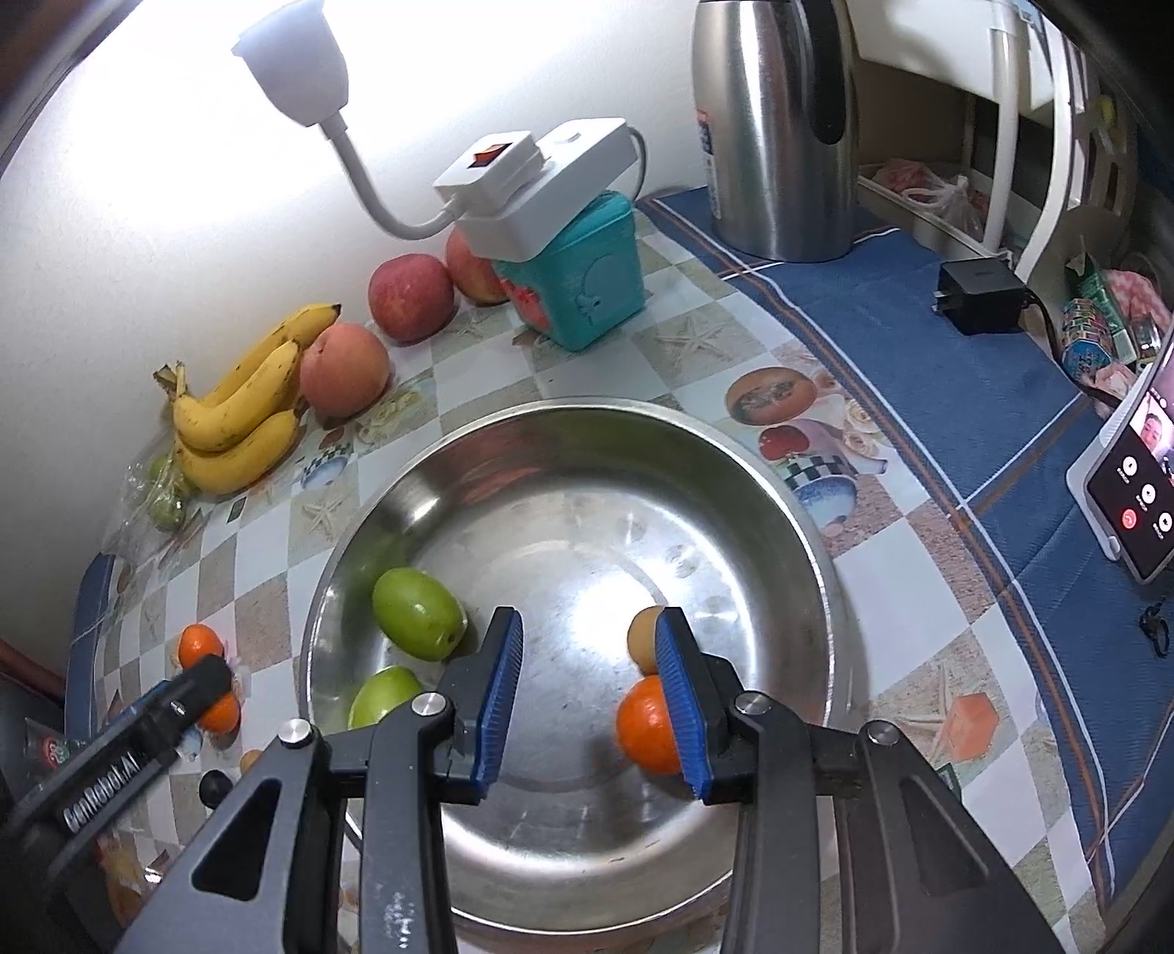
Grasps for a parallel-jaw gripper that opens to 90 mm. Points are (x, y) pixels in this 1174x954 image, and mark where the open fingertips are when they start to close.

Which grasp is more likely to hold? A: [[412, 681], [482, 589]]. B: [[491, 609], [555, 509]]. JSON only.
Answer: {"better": "A", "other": "misses"}

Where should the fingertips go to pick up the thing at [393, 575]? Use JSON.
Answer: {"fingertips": [[401, 672], [458, 569]]}

